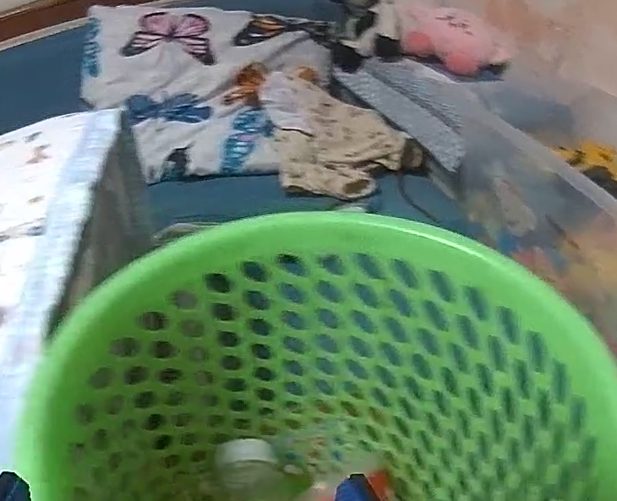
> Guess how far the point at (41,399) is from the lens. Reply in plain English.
18.6 cm from the camera.
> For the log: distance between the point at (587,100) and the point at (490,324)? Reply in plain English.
Around 72.5 cm, point to point.
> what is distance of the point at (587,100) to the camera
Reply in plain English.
80.4 cm from the camera.
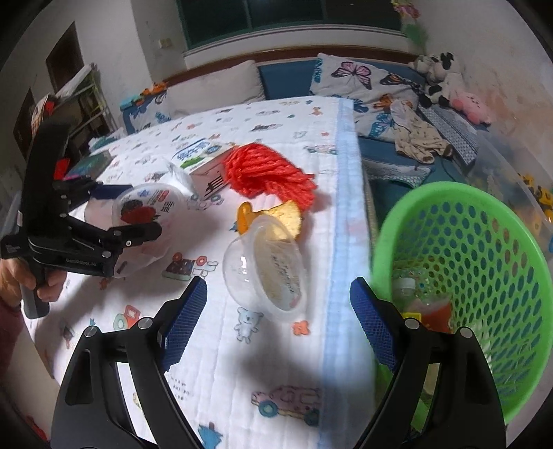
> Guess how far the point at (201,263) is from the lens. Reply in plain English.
18.3 cm from the camera.
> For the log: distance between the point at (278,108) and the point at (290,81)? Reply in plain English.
Around 79.5 cm, point to point.
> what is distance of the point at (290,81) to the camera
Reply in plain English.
101.3 cm from the camera.
